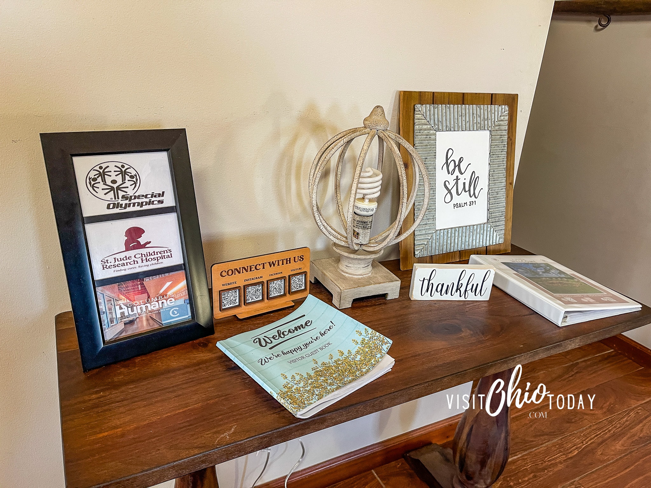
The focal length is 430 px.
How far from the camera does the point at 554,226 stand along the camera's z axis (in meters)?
2.27

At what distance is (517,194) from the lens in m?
2.47

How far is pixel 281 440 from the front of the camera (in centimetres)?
60

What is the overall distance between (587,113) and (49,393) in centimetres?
230

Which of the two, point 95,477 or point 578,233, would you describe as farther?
point 578,233

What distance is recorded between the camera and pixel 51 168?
1.94ft

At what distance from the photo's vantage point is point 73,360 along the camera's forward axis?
68 centimetres

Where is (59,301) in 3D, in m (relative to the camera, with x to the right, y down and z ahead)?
(-0.50, 0.11, 0.81)

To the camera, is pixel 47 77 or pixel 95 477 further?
pixel 47 77

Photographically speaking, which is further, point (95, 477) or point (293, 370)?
point (293, 370)

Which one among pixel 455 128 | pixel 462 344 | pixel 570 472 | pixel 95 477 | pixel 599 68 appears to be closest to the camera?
pixel 95 477

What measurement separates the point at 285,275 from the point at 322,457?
2.60 feet

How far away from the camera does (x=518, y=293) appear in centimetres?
95

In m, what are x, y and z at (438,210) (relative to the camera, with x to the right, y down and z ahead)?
(0.27, -0.08, 1.03)

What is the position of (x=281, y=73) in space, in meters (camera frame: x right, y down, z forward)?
(-0.09, -0.33, 0.83)

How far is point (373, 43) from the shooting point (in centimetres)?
89

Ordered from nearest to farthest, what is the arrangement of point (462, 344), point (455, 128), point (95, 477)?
1. point (95, 477)
2. point (462, 344)
3. point (455, 128)

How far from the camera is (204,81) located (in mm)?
771

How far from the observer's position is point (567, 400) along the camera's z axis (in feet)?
5.86

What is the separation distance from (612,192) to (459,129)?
4.51 ft

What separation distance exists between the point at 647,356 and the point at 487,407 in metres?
1.38

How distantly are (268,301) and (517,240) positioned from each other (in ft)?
6.92

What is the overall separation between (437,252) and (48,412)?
3.01ft
